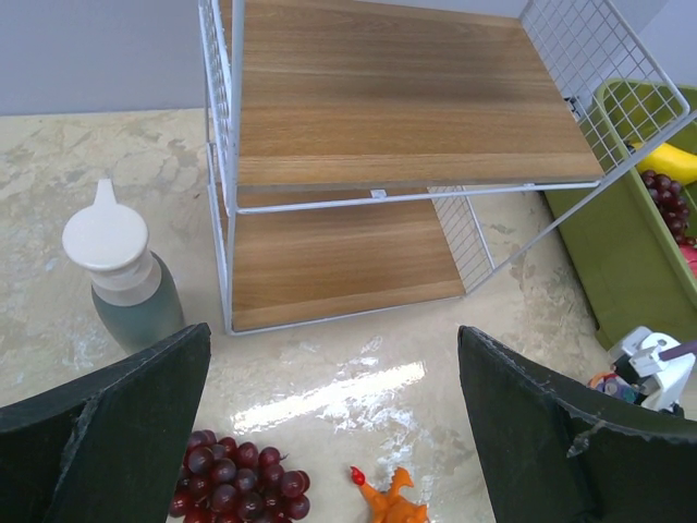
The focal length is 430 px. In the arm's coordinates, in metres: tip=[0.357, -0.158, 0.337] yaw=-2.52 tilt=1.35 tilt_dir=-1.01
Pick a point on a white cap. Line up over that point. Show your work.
White cap: pixel (105, 234)
Where the gripper would land: (266, 439)
Error right in the image: about -0.121 m
Error up in the image: about 0.092 m
Image right, in the arm's axes = (cos(yaw), sin(yaw)) = (cos(-2.52), sin(-2.52)) = (-0.813, -0.582)
Image up, in the arm's axes = (-sin(yaw), cos(yaw)) = (0.582, -0.813)
Move = error right * image right + error up * image up = -0.121 * (-0.813, -0.582) + 0.092 * (0.582, -0.813) = (0.152, -0.004) m
Goal = tip + move = (0.357, -0.158) + (0.152, -0.004) = (0.509, -0.162) m
Distance to move = sqrt(0.152^2 + (-0.004)^2) = 0.152 m
Lined up already (within 0.02 m)? 0.152 >= 0.02, so no
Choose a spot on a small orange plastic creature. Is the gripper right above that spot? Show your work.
Small orange plastic creature: pixel (390, 507)
Where the gripper would land: (266, 439)
Error right in the image: about 0.120 m
Error up in the image: about -0.060 m
Image right, in the arm's axes = (cos(yaw), sin(yaw)) = (cos(-2.52), sin(-2.52)) = (-0.813, -0.582)
Image up, in the arm's axes = (-sin(yaw), cos(yaw)) = (0.582, -0.813)
Move = error right * image right + error up * image up = 0.120 * (-0.813, -0.582) + (-0.060) * (0.582, -0.813) = (-0.132, -0.021) m
Goal = tip + move = (0.357, -0.158) + (-0.132, -0.021) = (0.225, -0.179) m
Distance to move = sqrt((-0.132)^2 + (-0.021)^2) = 0.134 m
Lined up (within 0.02 m)? 0.134 >= 0.02, so no
